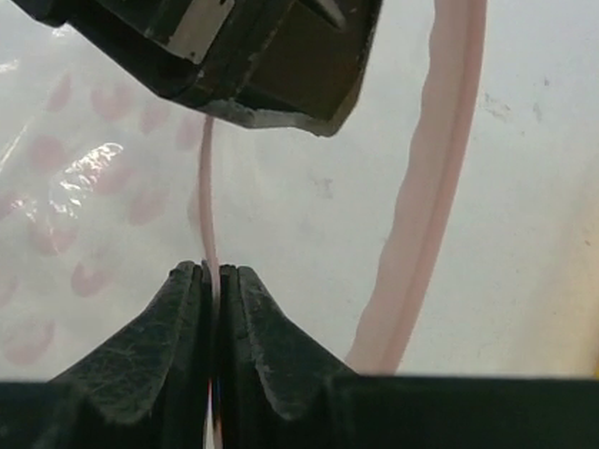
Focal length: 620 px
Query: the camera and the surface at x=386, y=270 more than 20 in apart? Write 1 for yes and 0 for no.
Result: 0
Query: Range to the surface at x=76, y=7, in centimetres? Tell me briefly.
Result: Looking through the camera, the surface at x=76, y=7 is about 8.2 cm away.
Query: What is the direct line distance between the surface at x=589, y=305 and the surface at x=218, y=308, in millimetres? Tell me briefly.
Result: The straight-line distance between the surface at x=589, y=305 and the surface at x=218, y=308 is 367 mm.
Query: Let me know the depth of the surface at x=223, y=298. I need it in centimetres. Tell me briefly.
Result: The surface at x=223, y=298 has a depth from the camera of 12.0 cm.
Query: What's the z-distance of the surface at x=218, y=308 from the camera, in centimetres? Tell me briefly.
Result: In this image, the depth of the surface at x=218, y=308 is roughly 12.7 cm.
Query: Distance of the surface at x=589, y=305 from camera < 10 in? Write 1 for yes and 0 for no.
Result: 0
